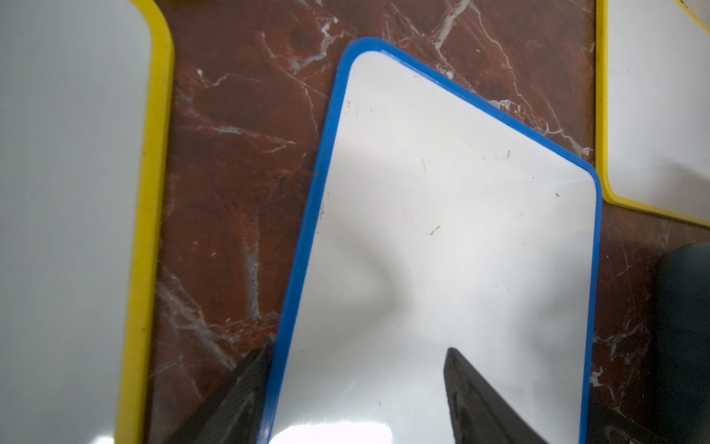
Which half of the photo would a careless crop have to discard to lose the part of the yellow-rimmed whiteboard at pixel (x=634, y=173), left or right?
Right
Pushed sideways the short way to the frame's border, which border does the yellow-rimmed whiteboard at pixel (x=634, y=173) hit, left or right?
Right
